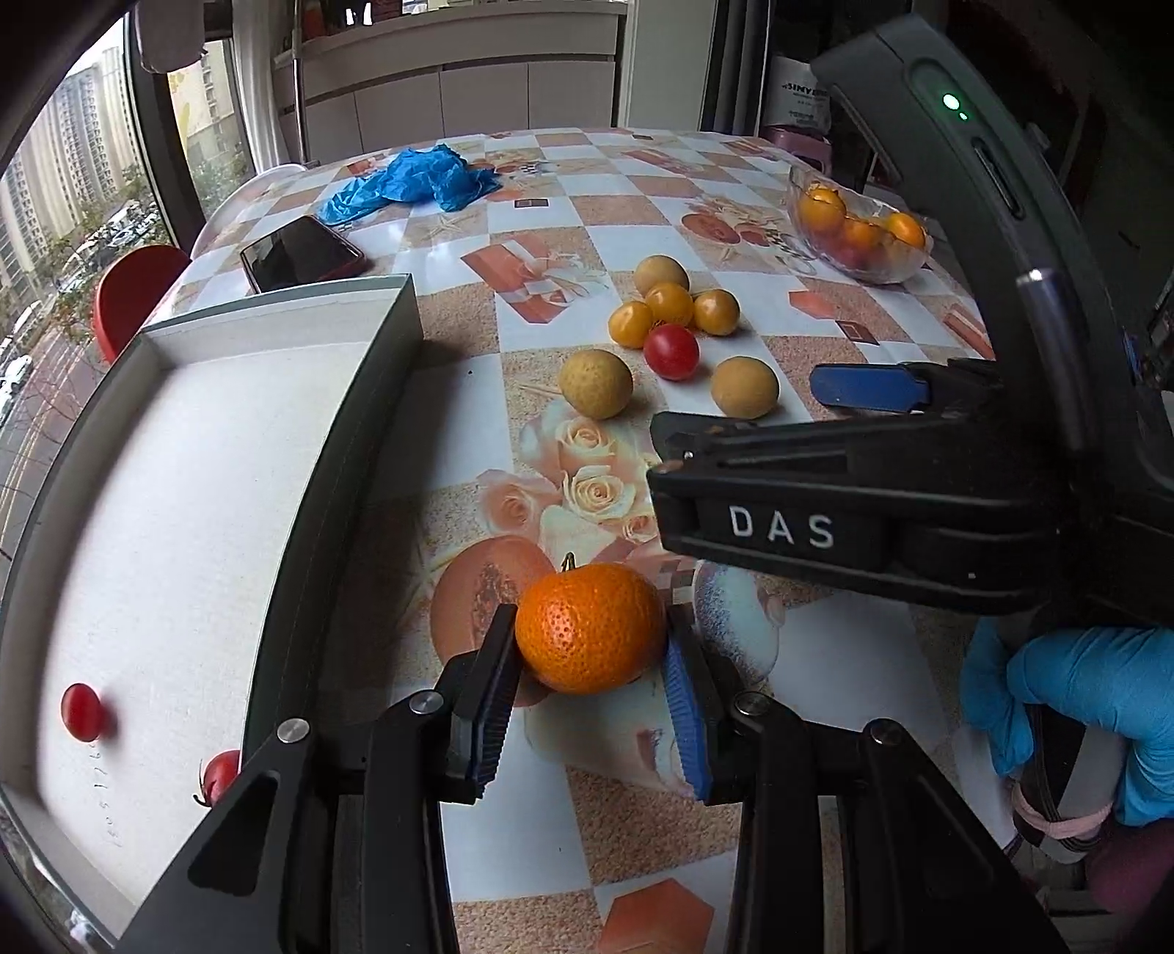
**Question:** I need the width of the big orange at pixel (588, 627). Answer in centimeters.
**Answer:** 3.5 cm

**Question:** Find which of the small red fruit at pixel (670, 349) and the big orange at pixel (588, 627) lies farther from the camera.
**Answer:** the small red fruit

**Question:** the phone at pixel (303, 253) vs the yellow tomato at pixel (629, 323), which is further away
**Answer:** the phone

